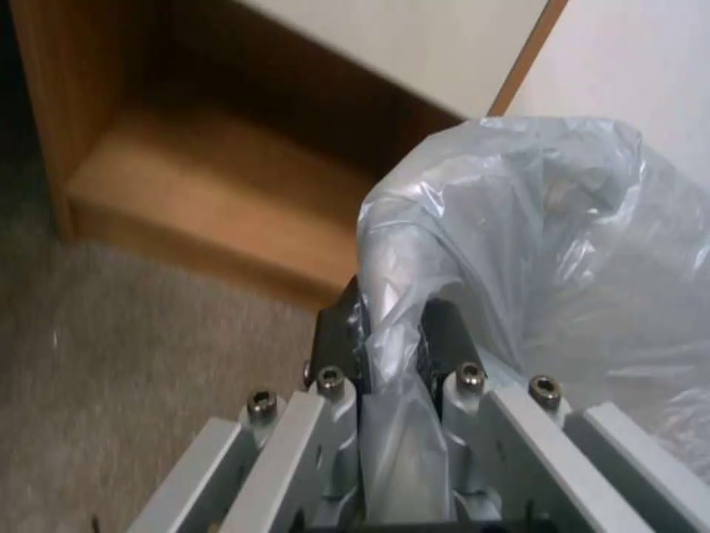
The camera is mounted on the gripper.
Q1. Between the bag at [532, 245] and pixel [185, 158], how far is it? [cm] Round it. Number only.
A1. 43

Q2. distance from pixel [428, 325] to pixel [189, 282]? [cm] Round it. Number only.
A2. 42

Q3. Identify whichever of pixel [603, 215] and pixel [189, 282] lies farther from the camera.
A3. pixel [189, 282]

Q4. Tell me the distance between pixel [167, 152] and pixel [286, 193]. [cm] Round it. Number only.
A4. 15

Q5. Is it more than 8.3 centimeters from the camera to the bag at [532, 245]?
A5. Yes

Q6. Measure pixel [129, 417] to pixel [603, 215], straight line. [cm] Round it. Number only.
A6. 43

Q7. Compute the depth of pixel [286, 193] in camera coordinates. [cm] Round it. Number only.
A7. 50

